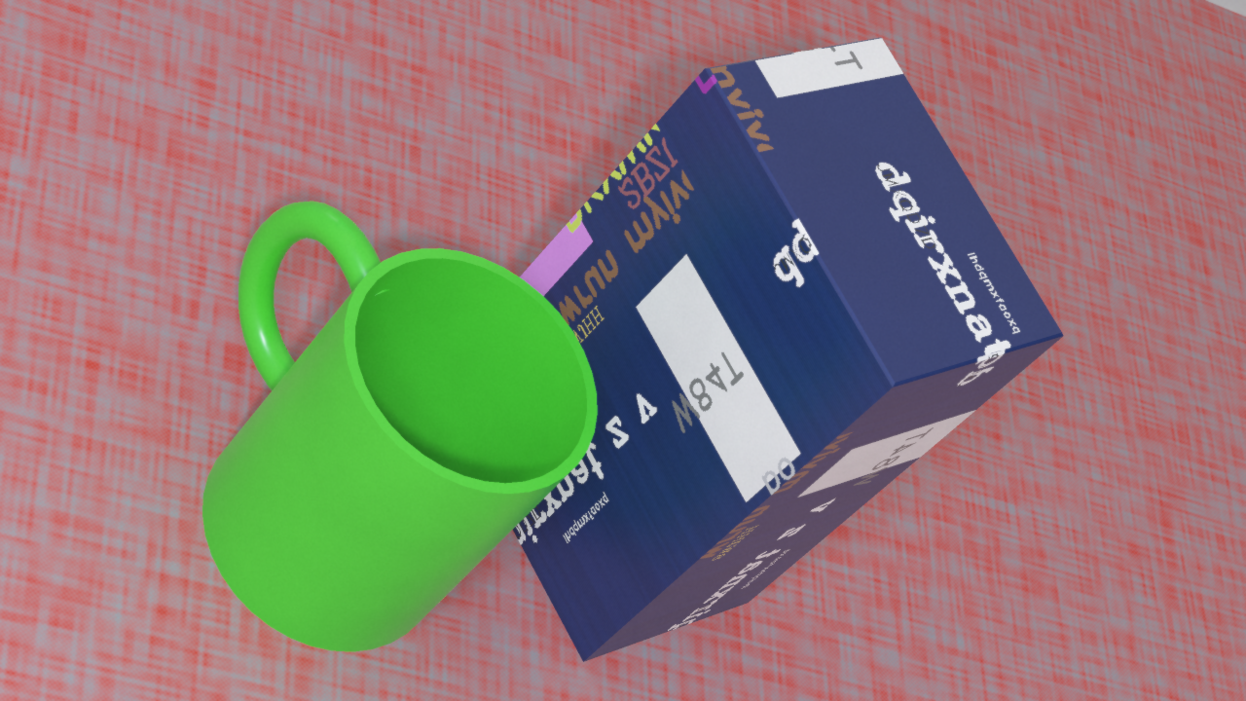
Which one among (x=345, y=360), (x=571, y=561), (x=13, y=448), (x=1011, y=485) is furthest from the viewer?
(x=1011, y=485)

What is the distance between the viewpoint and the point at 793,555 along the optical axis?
2.631 feet

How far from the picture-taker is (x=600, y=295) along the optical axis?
0.751m

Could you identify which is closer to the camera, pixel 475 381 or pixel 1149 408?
pixel 475 381

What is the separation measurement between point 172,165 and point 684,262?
0.173 m

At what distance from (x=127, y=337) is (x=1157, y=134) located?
0.463 meters

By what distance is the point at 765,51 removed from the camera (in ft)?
3.191

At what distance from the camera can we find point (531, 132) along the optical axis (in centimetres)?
89.1

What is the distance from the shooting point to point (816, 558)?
85.7 centimetres

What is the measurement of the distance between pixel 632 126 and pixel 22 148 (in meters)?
0.220

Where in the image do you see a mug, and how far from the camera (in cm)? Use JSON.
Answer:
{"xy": [341, 474], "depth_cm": 69.3}

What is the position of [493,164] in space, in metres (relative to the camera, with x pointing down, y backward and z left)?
(-0.059, -0.875, 0.041)

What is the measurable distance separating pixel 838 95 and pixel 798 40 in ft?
0.868

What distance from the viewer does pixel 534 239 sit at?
2.844 ft

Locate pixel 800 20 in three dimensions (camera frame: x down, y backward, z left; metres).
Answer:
(-0.118, -0.992, -0.064)

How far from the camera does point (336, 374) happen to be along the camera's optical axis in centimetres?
68.7

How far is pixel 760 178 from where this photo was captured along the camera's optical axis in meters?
0.697

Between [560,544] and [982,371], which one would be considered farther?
[560,544]
